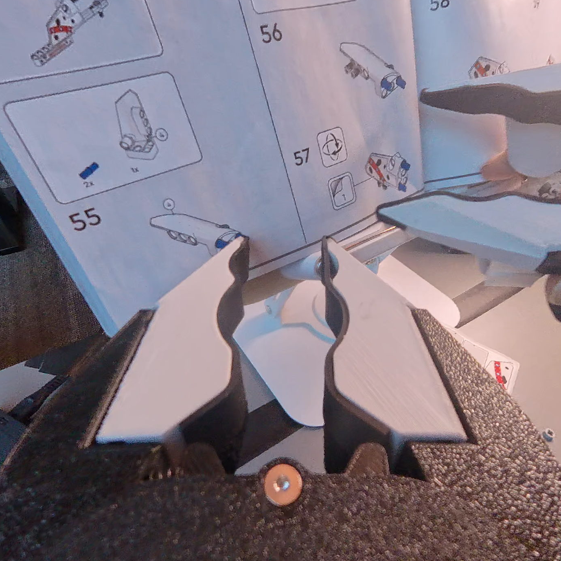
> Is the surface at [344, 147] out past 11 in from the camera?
no
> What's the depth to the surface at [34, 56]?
10.4 cm
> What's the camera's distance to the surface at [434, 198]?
13.2 cm
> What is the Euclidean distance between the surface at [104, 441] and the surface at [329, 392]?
4.5 cm
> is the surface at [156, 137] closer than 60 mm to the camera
no
